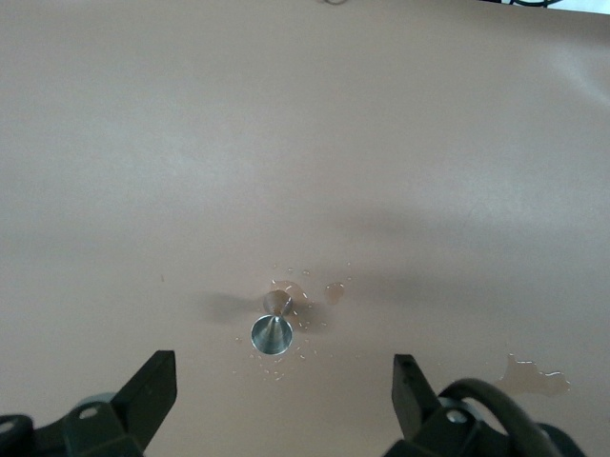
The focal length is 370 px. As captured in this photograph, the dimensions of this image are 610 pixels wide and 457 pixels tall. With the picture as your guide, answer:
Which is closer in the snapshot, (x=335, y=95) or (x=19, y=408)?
(x=335, y=95)

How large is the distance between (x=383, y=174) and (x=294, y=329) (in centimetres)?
25.8

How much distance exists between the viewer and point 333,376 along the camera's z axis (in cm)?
55.1

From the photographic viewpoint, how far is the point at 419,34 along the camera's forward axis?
0.497 meters

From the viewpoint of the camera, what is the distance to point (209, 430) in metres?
0.556

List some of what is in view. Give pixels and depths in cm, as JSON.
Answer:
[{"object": "grey stemmed cup", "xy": [273, 331], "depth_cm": 42.3}]

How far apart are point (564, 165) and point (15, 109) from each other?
2.512ft

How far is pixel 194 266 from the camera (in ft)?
1.726

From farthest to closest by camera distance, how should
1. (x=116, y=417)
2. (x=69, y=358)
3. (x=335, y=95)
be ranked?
(x=69, y=358) → (x=335, y=95) → (x=116, y=417)

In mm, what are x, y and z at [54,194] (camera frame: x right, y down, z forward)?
(-352, -53, 509)

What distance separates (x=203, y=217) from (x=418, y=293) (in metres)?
0.329

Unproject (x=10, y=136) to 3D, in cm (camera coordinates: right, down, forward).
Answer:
(-40.4, -13.1, 49.8)

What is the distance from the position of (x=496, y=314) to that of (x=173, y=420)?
20.06 inches

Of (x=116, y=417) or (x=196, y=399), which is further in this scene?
(x=196, y=399)

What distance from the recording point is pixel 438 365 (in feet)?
1.817

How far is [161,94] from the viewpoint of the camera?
0.497m

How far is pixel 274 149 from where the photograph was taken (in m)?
0.509

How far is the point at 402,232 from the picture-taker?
529 millimetres
